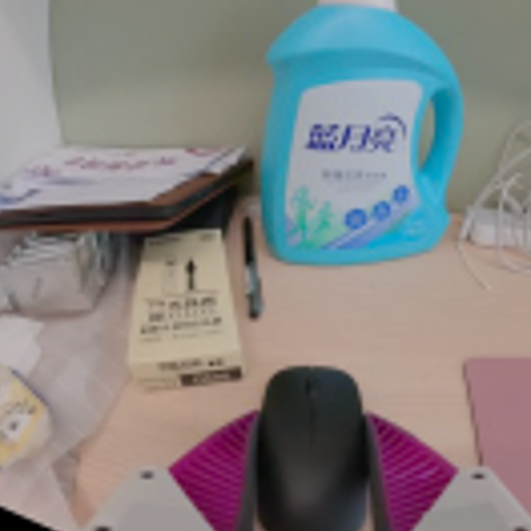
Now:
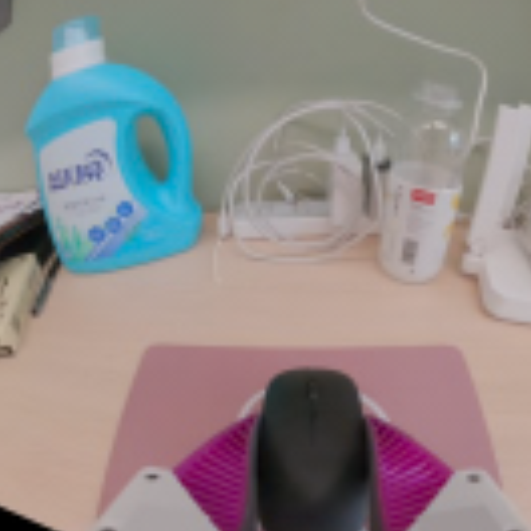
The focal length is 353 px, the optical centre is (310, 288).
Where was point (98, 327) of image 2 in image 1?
[381, 338]
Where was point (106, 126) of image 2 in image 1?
[411, 91]
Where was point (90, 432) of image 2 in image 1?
hidden
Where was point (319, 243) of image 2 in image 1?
out of view
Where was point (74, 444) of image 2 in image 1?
hidden
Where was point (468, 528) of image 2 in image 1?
on the gripper
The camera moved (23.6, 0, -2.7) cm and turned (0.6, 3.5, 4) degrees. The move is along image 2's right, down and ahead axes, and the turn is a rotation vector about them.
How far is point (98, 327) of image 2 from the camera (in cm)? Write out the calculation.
In image 1: (381, 338)
Lens distortion: too large to triangulate
Depth ≈ 28.3 cm
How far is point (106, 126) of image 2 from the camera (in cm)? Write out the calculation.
In image 1: (411, 91)
Lens distortion: too large to triangulate
Depth ≈ 25.6 cm
